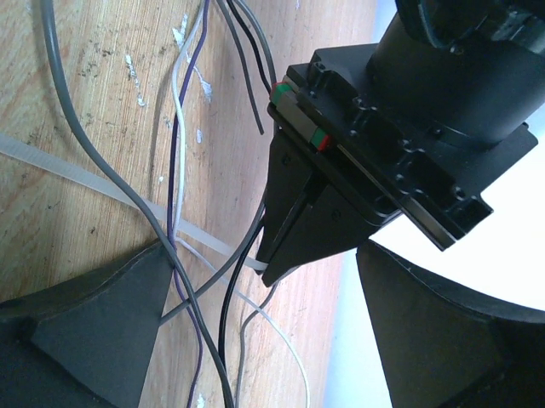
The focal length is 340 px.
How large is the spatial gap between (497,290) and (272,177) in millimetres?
587

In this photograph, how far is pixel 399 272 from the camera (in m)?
0.104

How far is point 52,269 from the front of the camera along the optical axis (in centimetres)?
10.5

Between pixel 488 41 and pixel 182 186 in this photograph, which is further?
pixel 182 186

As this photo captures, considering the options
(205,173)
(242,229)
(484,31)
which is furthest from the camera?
(242,229)

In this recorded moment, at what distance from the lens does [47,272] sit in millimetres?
104

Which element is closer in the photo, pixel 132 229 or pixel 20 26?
pixel 20 26

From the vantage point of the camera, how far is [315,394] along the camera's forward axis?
0.512 meters

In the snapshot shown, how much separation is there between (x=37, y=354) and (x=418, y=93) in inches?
4.59

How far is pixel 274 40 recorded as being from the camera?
234 millimetres

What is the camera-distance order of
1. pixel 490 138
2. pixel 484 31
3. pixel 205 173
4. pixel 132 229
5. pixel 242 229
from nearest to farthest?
pixel 484 31 → pixel 490 138 → pixel 132 229 → pixel 205 173 → pixel 242 229

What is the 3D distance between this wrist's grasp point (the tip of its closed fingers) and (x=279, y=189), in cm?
2.8

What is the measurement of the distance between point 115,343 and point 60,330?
0.028 m

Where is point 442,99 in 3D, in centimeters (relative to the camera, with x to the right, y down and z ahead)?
(5.1, -3.3, 10.1)

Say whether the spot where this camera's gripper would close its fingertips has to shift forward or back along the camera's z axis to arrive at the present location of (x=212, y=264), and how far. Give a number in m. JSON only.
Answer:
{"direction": "forward", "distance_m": 0.046}

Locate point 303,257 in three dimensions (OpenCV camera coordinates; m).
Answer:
(0.012, 0.022, 0.141)

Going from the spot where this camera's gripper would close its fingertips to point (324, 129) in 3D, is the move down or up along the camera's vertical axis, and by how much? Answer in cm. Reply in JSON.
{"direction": "up", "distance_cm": 4.3}

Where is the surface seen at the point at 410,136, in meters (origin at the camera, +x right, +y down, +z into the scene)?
(0.042, -0.022, 0.104)

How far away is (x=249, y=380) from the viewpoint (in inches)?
10.49

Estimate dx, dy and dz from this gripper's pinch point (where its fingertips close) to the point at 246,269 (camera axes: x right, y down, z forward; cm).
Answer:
(-1.4, 2.7, 8.8)

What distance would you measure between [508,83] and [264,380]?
29.0 cm

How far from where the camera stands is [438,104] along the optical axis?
0.102 metres

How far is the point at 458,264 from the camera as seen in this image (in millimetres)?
585

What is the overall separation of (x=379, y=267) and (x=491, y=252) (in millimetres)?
558

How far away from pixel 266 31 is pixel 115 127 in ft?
0.469

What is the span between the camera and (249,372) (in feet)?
0.868

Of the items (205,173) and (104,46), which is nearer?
(104,46)
